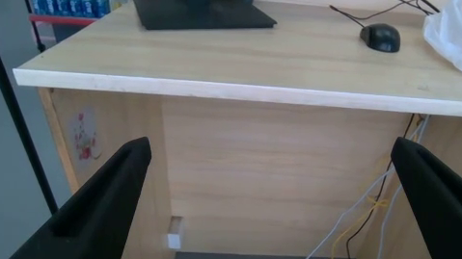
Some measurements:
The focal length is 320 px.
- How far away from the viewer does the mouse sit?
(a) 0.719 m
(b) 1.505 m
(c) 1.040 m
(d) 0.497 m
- d
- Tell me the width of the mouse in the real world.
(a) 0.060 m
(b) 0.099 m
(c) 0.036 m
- a
